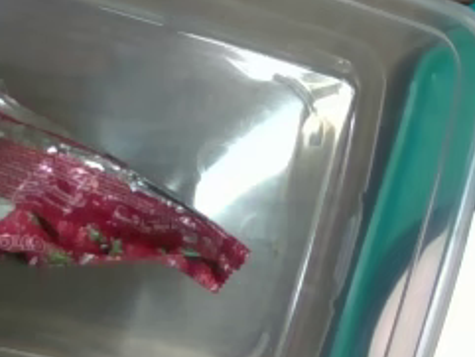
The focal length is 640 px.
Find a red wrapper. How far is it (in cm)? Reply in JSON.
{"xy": [95, 215], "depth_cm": 25.9}
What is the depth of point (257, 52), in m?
0.292
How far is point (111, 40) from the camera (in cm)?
28.4
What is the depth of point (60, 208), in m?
0.255
